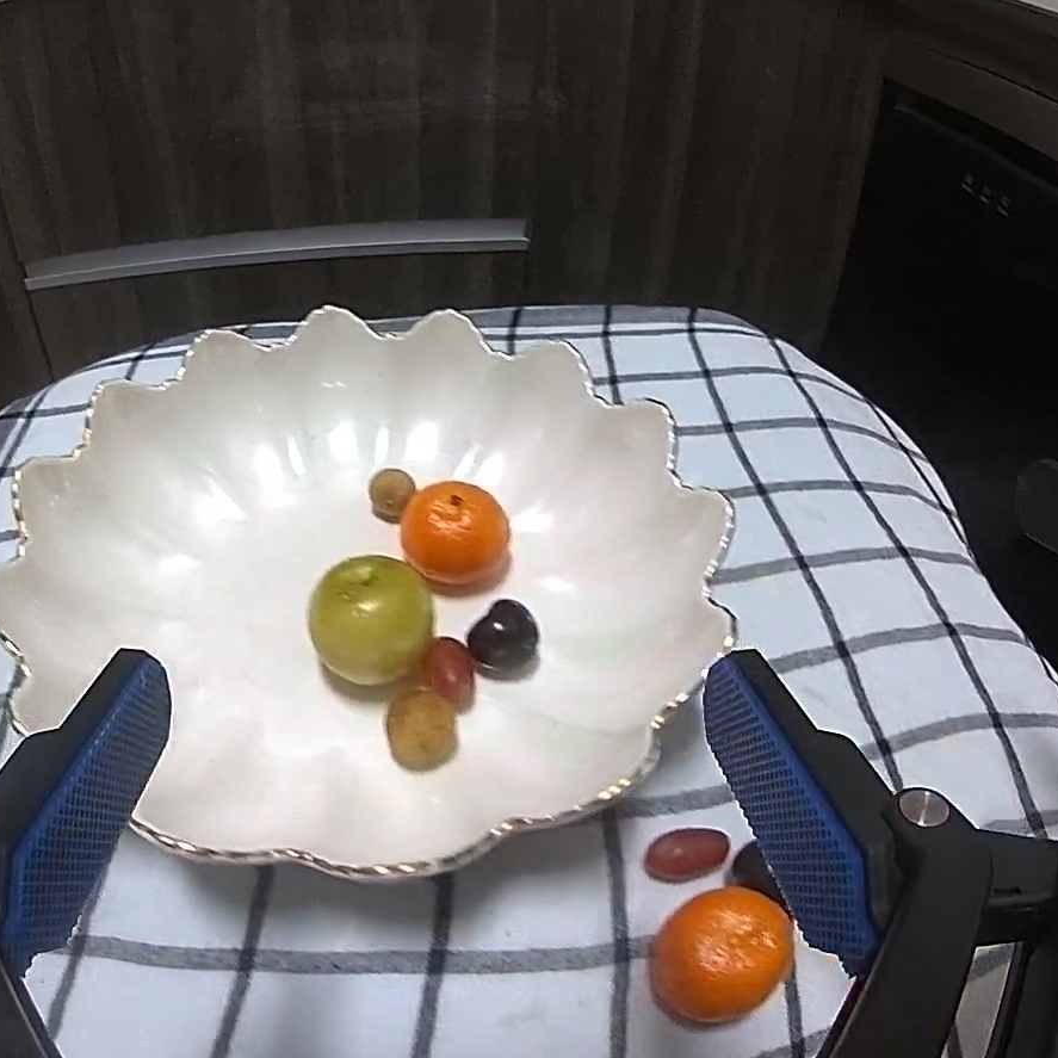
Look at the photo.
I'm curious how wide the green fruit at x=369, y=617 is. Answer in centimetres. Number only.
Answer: 4.4
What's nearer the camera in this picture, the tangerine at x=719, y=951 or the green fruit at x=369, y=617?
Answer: tangerine
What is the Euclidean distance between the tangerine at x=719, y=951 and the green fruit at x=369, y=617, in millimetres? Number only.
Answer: 160
